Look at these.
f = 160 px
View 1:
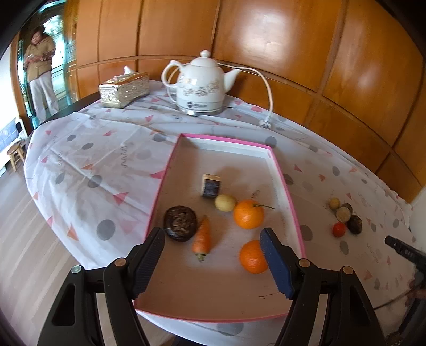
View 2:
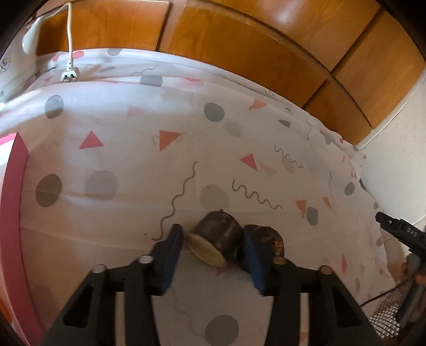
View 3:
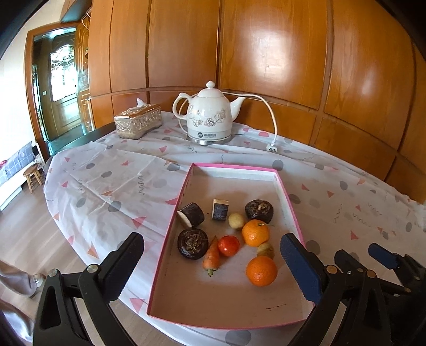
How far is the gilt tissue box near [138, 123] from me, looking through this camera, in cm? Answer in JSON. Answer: {"result_cm": 52.0}
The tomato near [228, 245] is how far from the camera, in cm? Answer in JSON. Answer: {"result_cm": 19.9}
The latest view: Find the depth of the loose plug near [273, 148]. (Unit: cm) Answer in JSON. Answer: {"result_cm": 45.2}
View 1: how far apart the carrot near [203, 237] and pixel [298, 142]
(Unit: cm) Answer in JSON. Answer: {"result_cm": 35.6}
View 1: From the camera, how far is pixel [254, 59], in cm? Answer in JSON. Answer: {"result_cm": 40.0}
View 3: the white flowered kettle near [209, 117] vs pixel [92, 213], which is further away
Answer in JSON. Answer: {"result": "white flowered kettle near [209, 117]"}
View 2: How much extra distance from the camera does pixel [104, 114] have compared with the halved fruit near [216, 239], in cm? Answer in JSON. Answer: {"result_cm": 4.5}
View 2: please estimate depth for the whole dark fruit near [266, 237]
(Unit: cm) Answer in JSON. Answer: {"result_cm": 12.6}
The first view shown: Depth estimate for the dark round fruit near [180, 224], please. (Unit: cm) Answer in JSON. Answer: {"result_cm": 18.2}
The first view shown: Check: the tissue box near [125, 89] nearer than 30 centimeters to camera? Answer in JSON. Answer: {"result": false}
